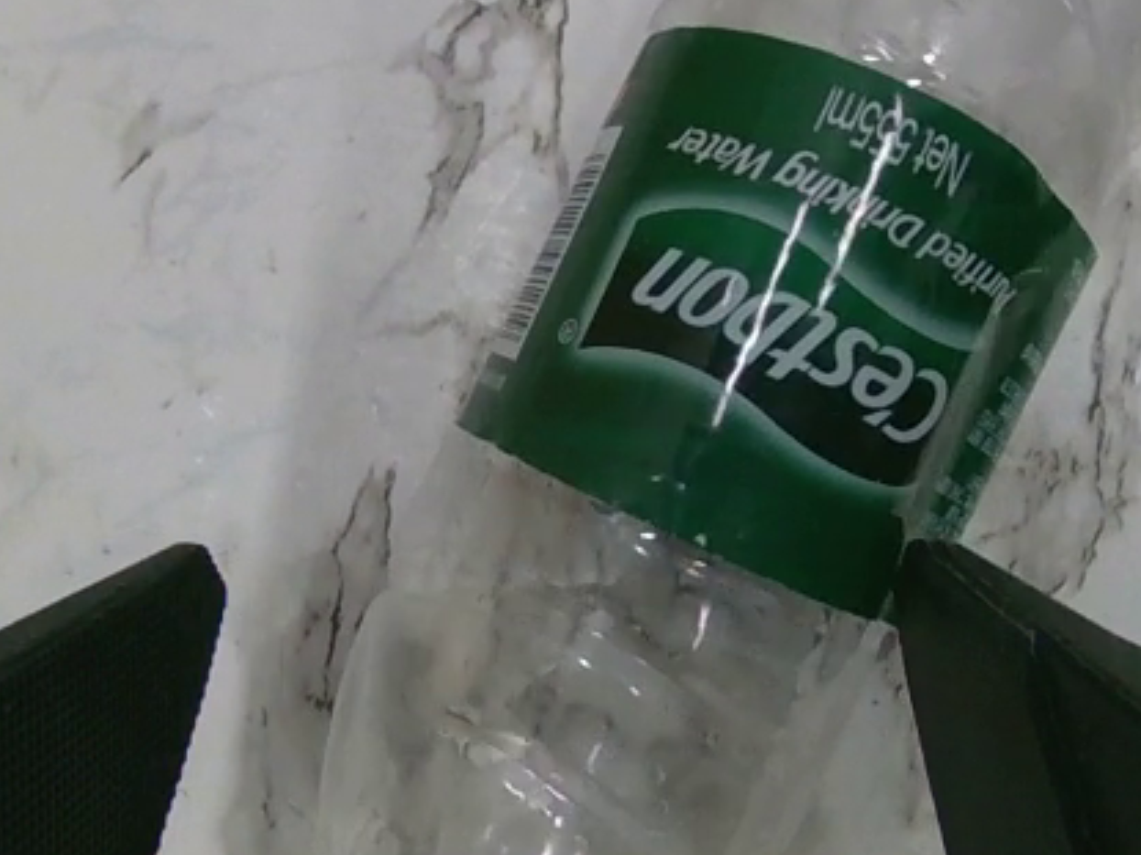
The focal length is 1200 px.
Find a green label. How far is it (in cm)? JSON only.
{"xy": [817, 257], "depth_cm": 12.5}
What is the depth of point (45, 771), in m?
0.10
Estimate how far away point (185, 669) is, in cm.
13.8
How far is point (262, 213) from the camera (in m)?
0.19
